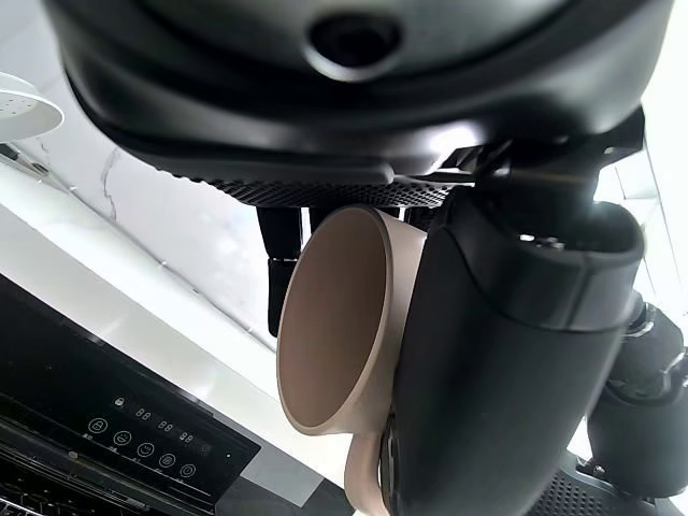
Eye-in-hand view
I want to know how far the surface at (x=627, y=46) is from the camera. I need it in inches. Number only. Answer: 1.7
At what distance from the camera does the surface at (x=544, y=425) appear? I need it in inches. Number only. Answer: 2.5
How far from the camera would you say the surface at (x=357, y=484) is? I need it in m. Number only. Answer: 0.090
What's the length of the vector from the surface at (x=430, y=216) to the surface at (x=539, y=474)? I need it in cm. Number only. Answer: 8.8
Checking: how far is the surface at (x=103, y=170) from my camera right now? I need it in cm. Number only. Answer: 58.8
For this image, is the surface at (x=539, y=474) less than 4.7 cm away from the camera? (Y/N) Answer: N
